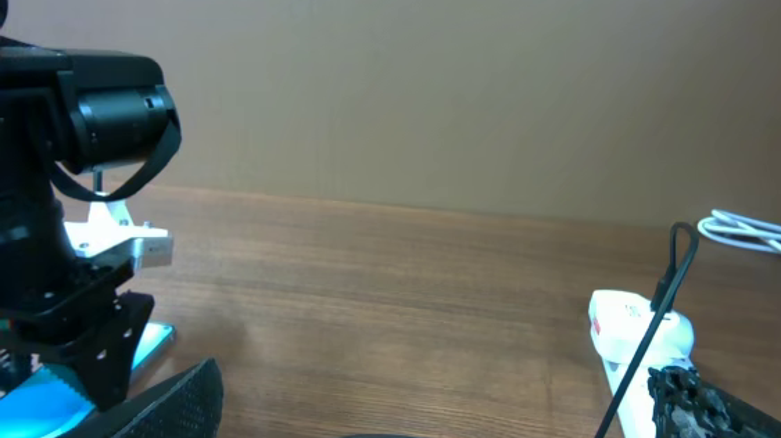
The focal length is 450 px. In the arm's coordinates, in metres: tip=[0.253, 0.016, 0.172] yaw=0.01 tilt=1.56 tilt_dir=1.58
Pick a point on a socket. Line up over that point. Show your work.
Socket: pixel (626, 337)
Where the gripper would land: below the picture
Gap right in the picture ≈ 0.148 m
Gap up in the picture ≈ 0.195 m
Picture right, in the arm's axes = (cos(yaw), sin(yaw)) = (cos(0.01), sin(0.01)) = (1.000, 0.010)
Picture up, in the arm's axes = (-sin(yaw), cos(yaw)) = (-0.010, 1.000)
Move = gap right × picture right + gap up × picture up = 0.148 × (1.000, 0.010) + 0.195 × (-0.010, 1.000) = (0.146, 0.196) m
Target = tip + move = (0.253, 0.016) + (0.146, 0.196) = (0.399, 0.212) m
Length of the move = √(0.146² + 0.196²) = 0.244 m
Lined up already (within 0.02 m)? 0.244 ≥ 0.02, so no
